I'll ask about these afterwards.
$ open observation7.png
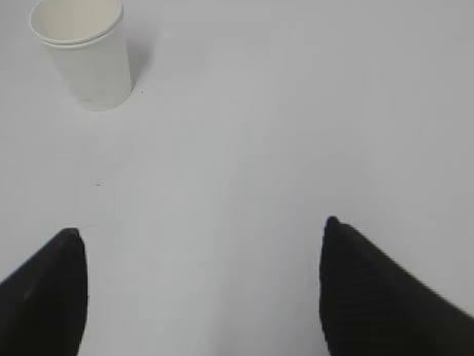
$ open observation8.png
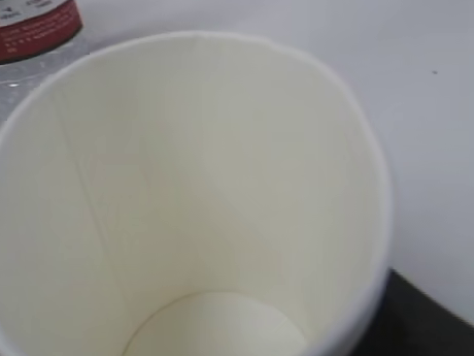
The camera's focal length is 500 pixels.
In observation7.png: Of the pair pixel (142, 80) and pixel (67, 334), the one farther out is pixel (142, 80).
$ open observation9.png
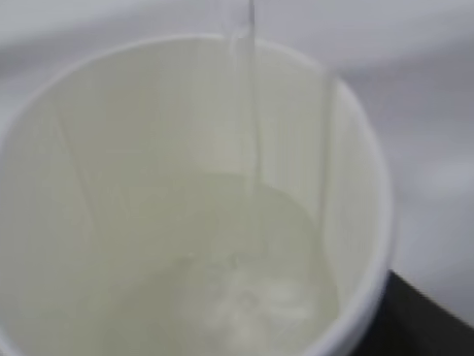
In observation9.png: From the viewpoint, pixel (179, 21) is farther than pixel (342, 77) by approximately 10.3 centimetres.
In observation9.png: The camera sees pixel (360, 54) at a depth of 35.7 centimetres.
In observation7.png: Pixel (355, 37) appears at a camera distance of 47.5 centimetres.
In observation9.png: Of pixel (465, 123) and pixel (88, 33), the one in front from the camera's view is pixel (465, 123).
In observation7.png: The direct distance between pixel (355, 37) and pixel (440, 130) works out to 12.5 centimetres.
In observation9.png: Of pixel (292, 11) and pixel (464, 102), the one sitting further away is pixel (292, 11).
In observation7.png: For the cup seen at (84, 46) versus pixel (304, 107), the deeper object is pixel (304, 107).
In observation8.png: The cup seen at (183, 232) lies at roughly 14.7 centimetres from the camera.
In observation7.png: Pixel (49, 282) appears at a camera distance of 9.6 centimetres.
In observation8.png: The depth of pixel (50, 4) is 24.7 centimetres.
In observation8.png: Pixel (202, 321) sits 16.0 centimetres from the camera.
